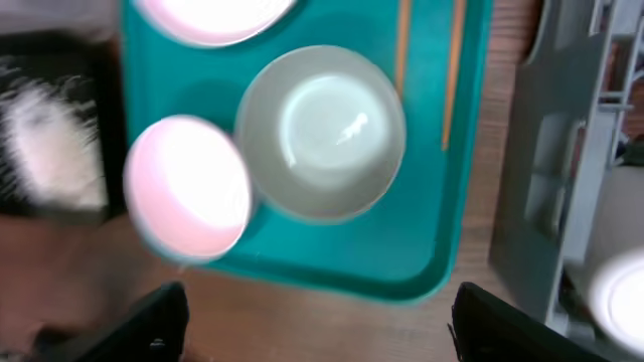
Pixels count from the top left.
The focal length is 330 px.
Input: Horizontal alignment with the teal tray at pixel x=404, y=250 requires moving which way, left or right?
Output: right
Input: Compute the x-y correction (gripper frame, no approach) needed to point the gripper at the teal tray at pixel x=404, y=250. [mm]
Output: right: 70, down: 95
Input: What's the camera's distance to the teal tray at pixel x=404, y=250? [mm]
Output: 271
